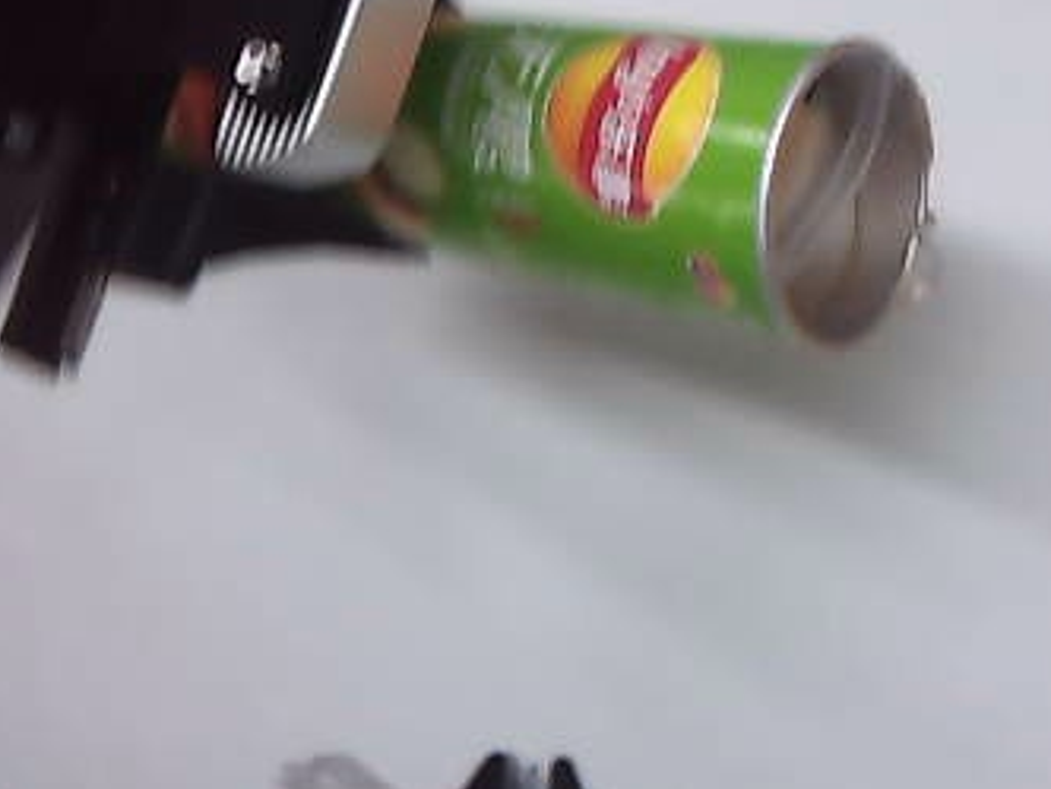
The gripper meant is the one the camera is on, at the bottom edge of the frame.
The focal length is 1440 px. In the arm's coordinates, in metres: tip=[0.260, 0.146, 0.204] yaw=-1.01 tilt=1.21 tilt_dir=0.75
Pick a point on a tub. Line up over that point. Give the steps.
Tub: at (647, 169)
Spot straight below the gripper: below the picture
Offset right in the picture ≈ -0.057 m
Offset up in the picture ≈ 0.153 m
Picture right, in the arm's axes = (cos(yaw), sin(yaw)) = (cos(-1.01), sin(-1.01)) = (0.532, -0.847)
Picture up, in the arm's axes = (-sin(yaw), cos(yaw)) = (0.847, 0.532)
Move = offset right · picture right + offset up · picture up = -0.057 · (0.532, -0.847) + 0.153 · (0.847, 0.532) = (0.099, 0.130) m
Goal = tip + move = (0.260, 0.146) + (0.099, 0.130) = (0.359, 0.276) m
Length of the move = √(0.099² + 0.130²) = 0.163 m
Lined up before the move (within 0.02 m)? 0.163 ≥ 0.02, so no
